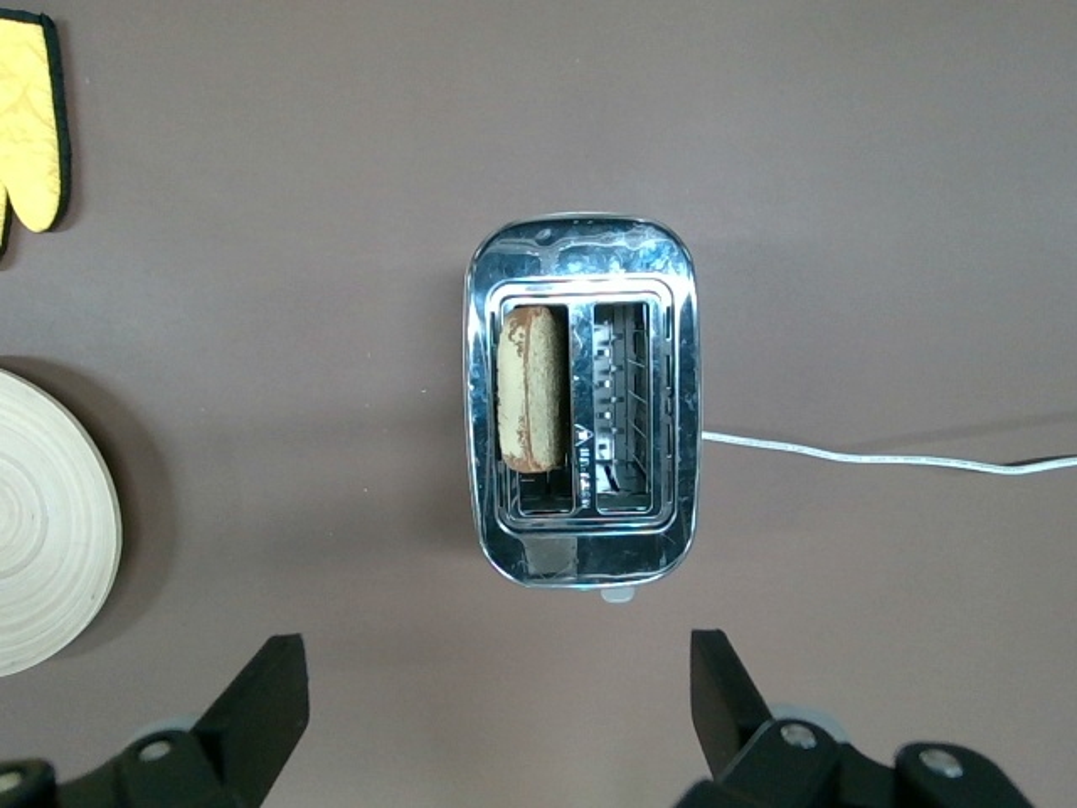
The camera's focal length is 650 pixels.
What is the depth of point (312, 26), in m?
0.566
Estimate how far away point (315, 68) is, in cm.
57.0
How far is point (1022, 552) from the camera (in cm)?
61.7
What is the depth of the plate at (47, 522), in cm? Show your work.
Physical size: about 23.3 cm
Edge pixels: (60, 404), (60, 650)
Size in the image = 650 - 404 = 246 px
Depth = focal length * physical size / size in the image = 650 * 23.3 / 246 = 61.6 cm
